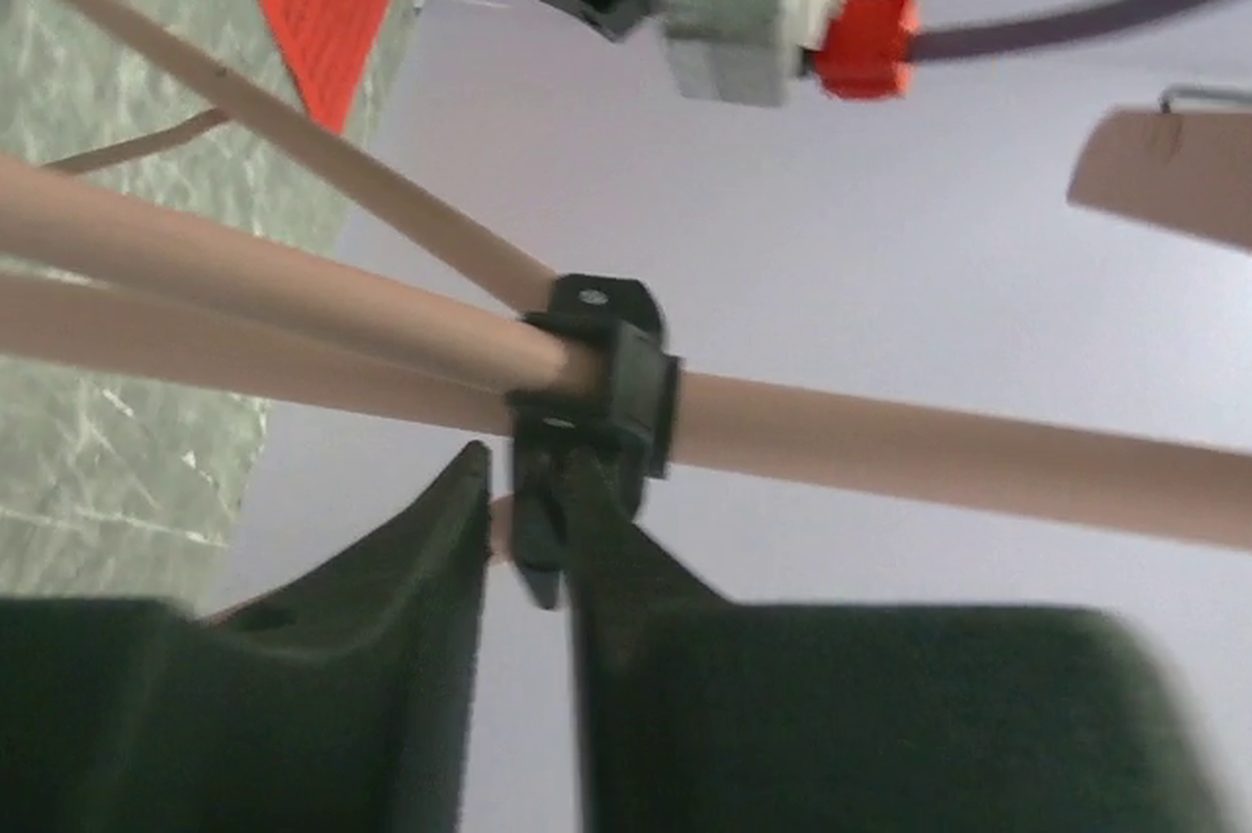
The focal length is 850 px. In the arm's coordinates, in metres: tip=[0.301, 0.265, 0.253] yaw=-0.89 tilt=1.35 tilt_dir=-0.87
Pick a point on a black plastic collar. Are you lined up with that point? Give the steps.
Black plastic collar: at (599, 374)
Spot straight below the gripper: left of the picture
Offset right in the picture ≈ 0.018 m
Offset up in the picture ≈ 0.007 m
Picture right, in the arm's axes = (cos(yaw), sin(yaw)) = (cos(-0.89), sin(-0.89)) = (0.629, -0.777)
Picture up, in the arm's axes = (-sin(yaw), cos(yaw)) = (0.777, 0.629)
Move = offset right · picture right + offset up · picture up = 0.018 · (0.629, -0.777) + 0.007 · (0.777, 0.629) = (0.017, -0.010) m
Goal = tip + move = (0.301, 0.265) + (0.017, -0.010) = (0.318, 0.255) m
Length of the move = √(0.017² + (-0.010)²) = 0.01972 m
Lined up (within 0.02 m)? 0.01972 < 0.02, so yes
